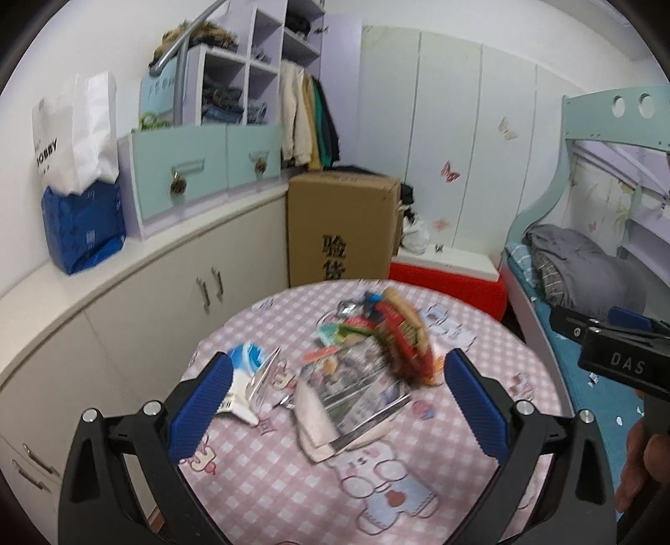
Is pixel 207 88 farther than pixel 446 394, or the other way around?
pixel 207 88

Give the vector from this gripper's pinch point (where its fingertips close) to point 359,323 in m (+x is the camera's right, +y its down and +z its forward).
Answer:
(0.035, 0.031, 0.259)

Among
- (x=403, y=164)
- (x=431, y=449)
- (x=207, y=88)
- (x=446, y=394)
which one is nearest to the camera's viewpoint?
(x=431, y=449)

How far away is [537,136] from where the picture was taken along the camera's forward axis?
1081 mm

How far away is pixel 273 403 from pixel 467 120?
1711 millimetres

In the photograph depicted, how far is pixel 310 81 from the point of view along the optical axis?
1018 millimetres

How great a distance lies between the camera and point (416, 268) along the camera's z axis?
1408mm

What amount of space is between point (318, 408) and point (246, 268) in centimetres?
74.3

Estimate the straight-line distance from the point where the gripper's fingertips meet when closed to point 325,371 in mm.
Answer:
163

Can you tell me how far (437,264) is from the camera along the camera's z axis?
1.408 metres

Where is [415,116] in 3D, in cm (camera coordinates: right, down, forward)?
(48.1, -100.8, 130.6)

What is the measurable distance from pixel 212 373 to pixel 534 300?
142.7 centimetres

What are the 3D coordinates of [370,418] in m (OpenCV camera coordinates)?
(0.038, 0.156, 0.261)

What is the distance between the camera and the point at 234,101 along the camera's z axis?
721 mm

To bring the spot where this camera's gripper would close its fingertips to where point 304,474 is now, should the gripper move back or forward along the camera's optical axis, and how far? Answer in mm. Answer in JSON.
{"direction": "forward", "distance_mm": 78}

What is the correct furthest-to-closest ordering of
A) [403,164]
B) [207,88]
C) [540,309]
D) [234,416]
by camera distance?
1. [403,164]
2. [540,309]
3. [207,88]
4. [234,416]

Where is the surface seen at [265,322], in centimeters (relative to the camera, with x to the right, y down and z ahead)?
(-12.2, 7.0, 42.1)

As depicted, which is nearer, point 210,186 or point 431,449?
point 431,449

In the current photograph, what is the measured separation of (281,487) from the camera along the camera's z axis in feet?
0.632

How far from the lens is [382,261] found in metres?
1.081

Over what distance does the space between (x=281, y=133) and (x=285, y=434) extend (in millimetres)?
1162

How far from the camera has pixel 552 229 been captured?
1.189m

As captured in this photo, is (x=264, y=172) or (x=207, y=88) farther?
(x=264, y=172)

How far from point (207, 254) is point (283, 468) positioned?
0.633 metres

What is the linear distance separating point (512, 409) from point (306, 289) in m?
0.471

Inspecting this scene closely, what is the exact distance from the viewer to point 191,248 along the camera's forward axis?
2.029 ft

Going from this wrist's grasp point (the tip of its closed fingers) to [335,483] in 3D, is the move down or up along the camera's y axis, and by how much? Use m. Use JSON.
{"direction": "down", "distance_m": 0.171}
